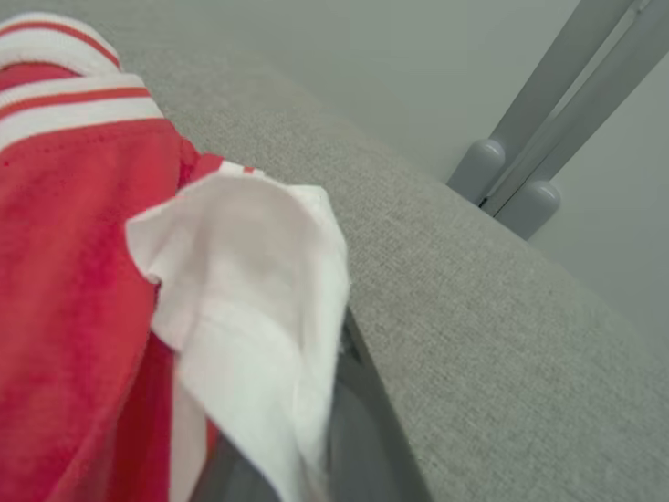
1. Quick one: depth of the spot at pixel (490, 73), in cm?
45.2 cm.
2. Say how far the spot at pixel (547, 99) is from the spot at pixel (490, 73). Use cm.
5.9 cm.
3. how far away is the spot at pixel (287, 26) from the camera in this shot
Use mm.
535 mm.
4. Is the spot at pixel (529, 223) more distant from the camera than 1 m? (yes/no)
No.
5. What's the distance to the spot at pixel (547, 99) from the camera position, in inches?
16.9 in.
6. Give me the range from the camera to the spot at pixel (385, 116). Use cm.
53.8 cm.
